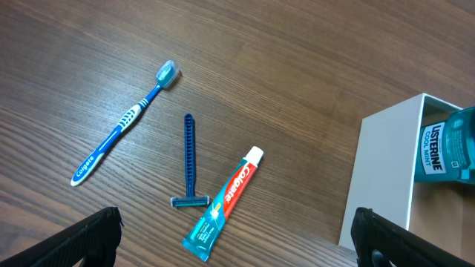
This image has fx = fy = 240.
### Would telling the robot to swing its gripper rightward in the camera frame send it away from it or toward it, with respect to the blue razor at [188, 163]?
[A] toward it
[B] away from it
B

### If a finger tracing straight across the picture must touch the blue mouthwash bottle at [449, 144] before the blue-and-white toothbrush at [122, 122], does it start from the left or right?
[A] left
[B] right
B

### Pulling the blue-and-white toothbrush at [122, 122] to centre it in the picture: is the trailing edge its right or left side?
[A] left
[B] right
A

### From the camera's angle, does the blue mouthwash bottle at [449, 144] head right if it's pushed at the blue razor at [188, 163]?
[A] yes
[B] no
B

